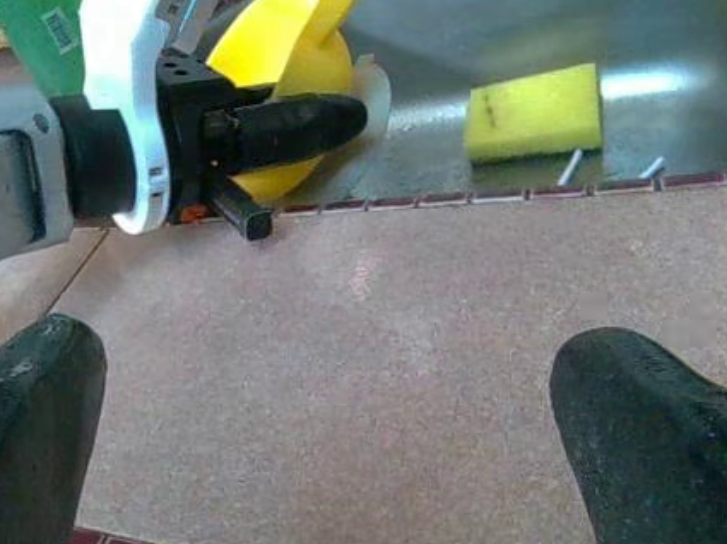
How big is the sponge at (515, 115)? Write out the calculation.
True size: about 9.2 cm
Edges: (466, 122), (598, 105)
Size in pixels = sqrt((598 - 466)^2 + (122 - 105)^2) = 133 px
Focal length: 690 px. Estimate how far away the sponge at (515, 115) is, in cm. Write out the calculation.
Depth = focal length * true size / size in pixels = 690 * 9.2 / 133 = 47.7 cm
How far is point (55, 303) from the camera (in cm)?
29.6
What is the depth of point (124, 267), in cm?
29.6
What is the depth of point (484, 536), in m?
0.156
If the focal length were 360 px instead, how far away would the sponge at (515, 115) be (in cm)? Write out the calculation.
Depth = focal length * true size / size in pixels = 360 * 9.2 / 133 = 24.9 cm
